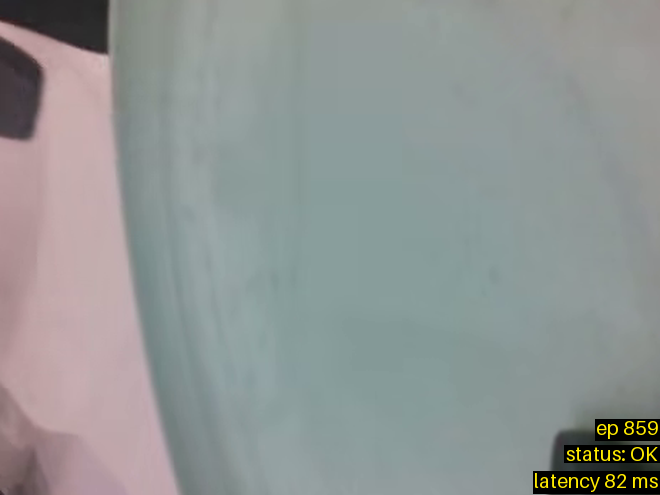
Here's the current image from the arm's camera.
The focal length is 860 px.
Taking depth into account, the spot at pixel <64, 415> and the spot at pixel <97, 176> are 127 mm apart.
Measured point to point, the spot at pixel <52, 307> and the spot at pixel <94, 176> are 79 mm apart.
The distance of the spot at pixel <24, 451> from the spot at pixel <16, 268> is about 812 mm.
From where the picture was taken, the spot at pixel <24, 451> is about 1202 mm away.
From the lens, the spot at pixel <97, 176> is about 424 mm away.
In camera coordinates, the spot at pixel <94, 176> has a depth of 425 mm.
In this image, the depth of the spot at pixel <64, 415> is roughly 447 mm.
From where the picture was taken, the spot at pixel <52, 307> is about 455 mm away.
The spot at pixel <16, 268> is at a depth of 481 mm.
